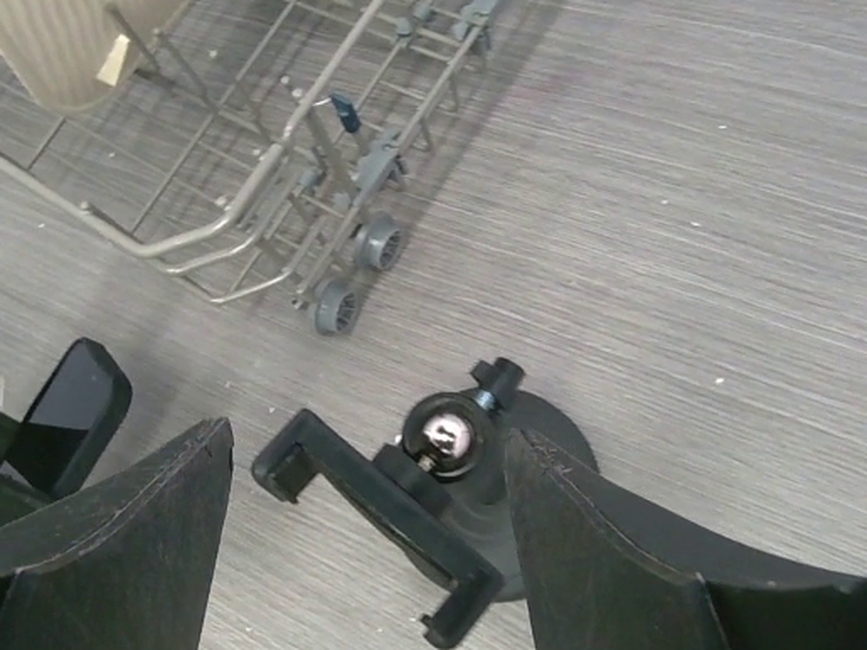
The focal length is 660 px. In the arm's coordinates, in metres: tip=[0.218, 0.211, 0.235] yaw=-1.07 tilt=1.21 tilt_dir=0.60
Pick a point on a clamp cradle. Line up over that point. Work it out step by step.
Clamp cradle: pixel (430, 490)
Spot straight below the gripper: (402, 470)
Gap right in the image ~ 0.007 m
Gap up in the image ~ -0.005 m
Image right, in the arm's axes = (cos(yaw), sin(yaw)) = (cos(-1.07), sin(-1.07)) = (0.480, -0.877)
Image up, in the arm's axes = (-sin(yaw), cos(yaw)) = (0.877, 0.480)
Move = gap right * image right + gap up * image up = 0.007 * (0.480, -0.877) + (-0.005) * (0.877, 0.480) = (-0.001, -0.009) m
Goal = tip + move = (0.218, 0.211) + (-0.001, -0.009) = (0.217, 0.202) m
Distance to move = sqrt((-0.001)**2 + (-0.009)**2) = 0.009 m
Lined up already (within 0.02 m)? 0.009 < 0.02, so yes
